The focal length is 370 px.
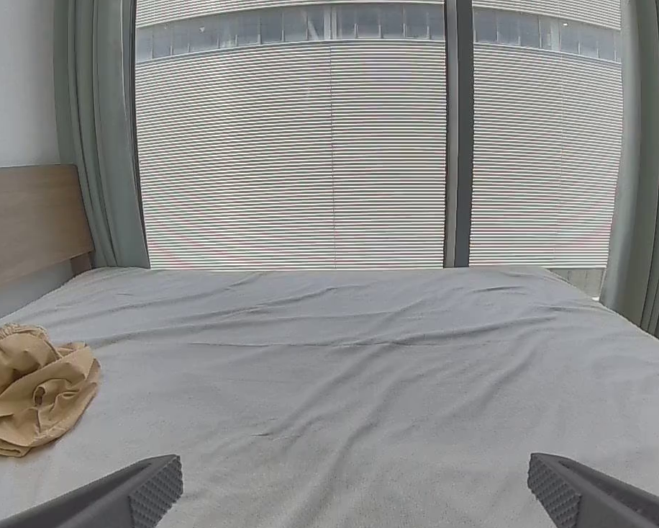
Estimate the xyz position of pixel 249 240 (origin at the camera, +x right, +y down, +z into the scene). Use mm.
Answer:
(-357, -106, 1642)

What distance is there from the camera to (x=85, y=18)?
1256mm

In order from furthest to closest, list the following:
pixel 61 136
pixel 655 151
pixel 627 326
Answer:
pixel 61 136 > pixel 655 151 > pixel 627 326

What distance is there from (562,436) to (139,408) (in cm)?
70.2

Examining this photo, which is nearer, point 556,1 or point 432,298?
point 432,298

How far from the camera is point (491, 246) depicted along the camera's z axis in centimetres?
147.4

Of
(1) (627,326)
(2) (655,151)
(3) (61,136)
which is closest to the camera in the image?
(1) (627,326)

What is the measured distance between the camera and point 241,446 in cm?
51.0

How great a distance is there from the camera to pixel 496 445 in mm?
473

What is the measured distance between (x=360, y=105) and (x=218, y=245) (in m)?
0.869

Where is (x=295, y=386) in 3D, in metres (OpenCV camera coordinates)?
(-0.065, 0.225, 0.670)

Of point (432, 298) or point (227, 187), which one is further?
point (227, 187)

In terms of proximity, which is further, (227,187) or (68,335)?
(227,187)

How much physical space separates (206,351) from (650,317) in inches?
70.42

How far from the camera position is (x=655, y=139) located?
1.164 m

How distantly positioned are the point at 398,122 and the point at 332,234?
556 mm

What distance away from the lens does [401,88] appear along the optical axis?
1.470 metres

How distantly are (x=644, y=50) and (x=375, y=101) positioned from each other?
118.0cm

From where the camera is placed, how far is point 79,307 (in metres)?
1.080

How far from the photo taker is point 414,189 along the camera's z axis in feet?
5.138

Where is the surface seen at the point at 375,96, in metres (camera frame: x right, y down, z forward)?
(0.189, -0.704, 1.483)

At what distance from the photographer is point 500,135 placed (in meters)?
1.379

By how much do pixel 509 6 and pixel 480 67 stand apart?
318mm
